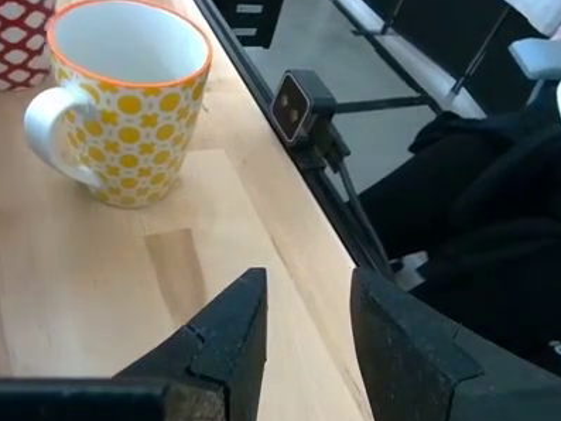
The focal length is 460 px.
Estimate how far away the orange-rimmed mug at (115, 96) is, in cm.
27.6
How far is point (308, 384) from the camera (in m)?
0.254
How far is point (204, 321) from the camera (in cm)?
7.6
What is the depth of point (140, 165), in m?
0.269
